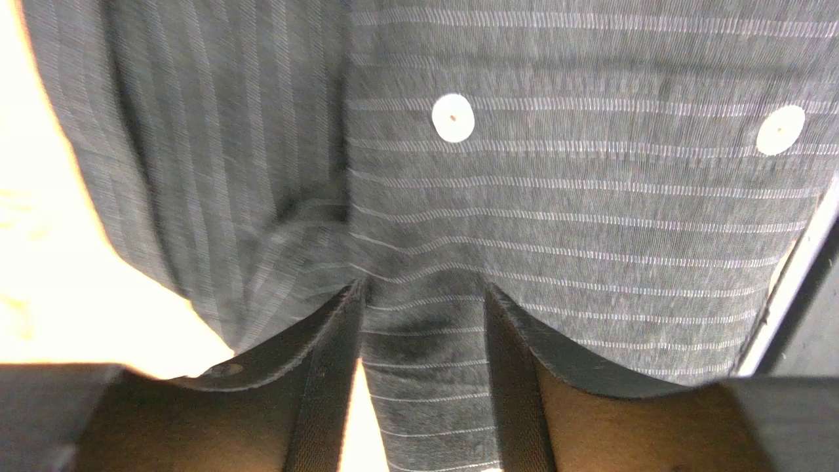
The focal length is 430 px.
Operator: What is the forward (approach-axis) distance from the jaw tips to the pinstriped cloth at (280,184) (inches)?
Robot: 1.7 in.
Operator: I need to line up with the pinstriped cloth. How far sideways (inches)?
Robot: 2.2 in left.
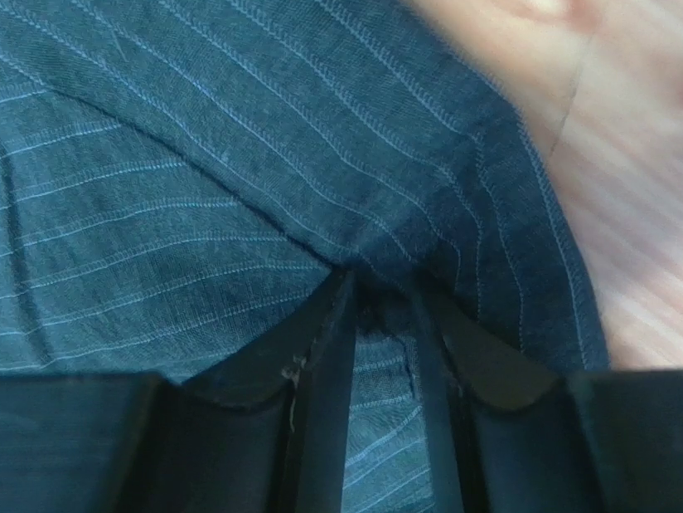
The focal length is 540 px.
Operator: What is the forward (approach-axis) distance from the jaw tips to the striped cloth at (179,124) (inches)?
Robot: 0.7 in.
Operator: I need to line up with the striped cloth. How far sideways (inches)?
Robot: 2.0 in left.
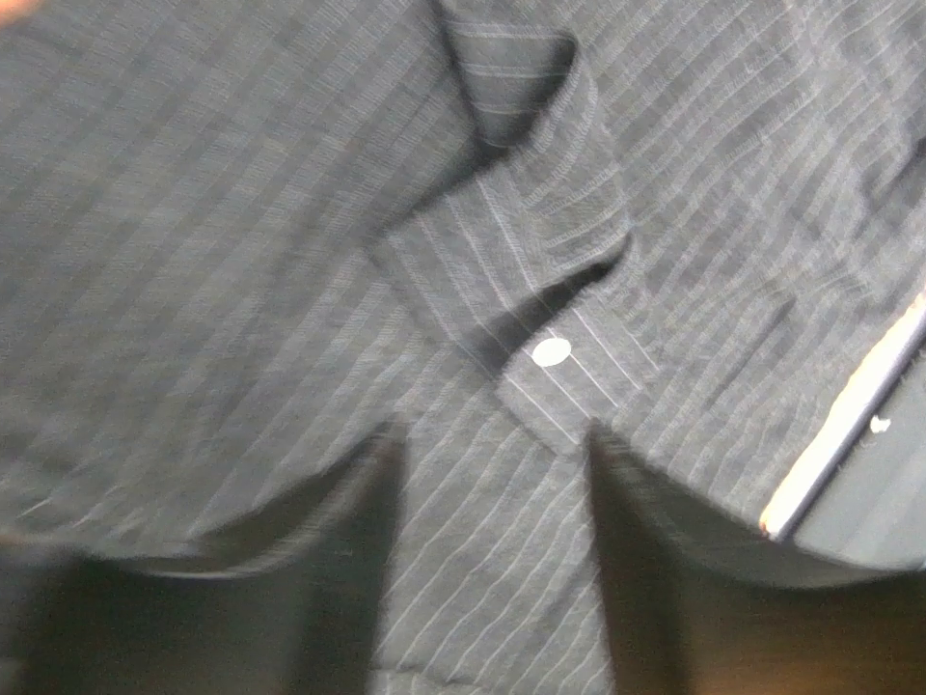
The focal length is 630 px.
Operator: What is the forward (approach-axis) distance from the jaw tips to the pale grey cloth at (255,215) (inches)?
Robot: 3.1 in.
Operator: I need to line up with the pale grey cloth at (255,215). How far sideways (inches)?
Robot: 3.0 in left.
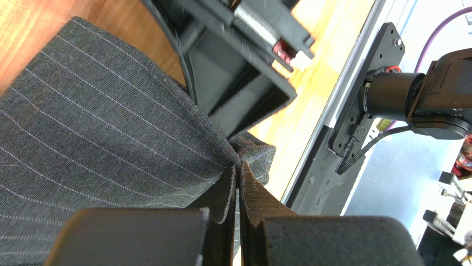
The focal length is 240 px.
Operator: What is the forward (approach-axis) distance from the jaw tips to the pinstriped cloth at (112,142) (inches)?
Robot: 0.5 in.
Operator: I need to line up with the pinstriped cloth. How far sideways (inches)?
Robot: 3.2 in left.
